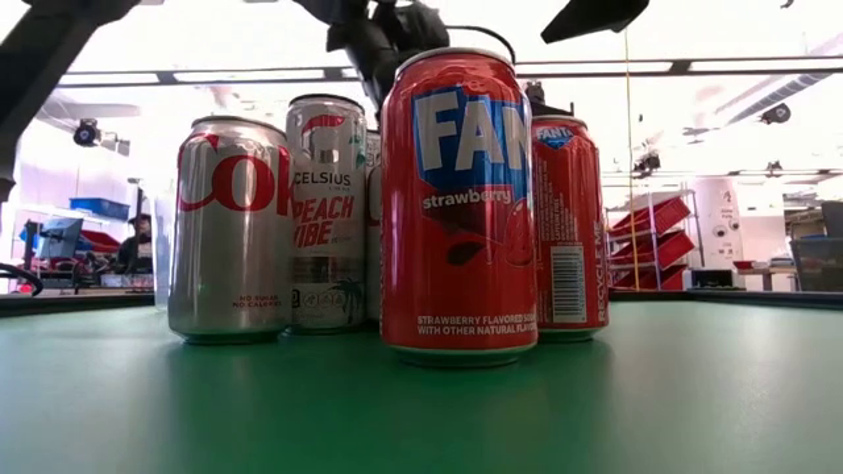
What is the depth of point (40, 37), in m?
0.402
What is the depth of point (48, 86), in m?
0.425
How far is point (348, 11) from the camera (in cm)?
52.7
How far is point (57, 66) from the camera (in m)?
0.425
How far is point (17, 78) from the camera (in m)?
0.393
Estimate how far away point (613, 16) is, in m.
0.350
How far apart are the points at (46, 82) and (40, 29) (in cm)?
4.8
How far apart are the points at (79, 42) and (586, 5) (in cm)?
49.3
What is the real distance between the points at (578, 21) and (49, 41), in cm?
48.1
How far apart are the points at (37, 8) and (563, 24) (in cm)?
48.1
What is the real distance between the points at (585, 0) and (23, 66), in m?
0.503
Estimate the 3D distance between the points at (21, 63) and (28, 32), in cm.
3.2
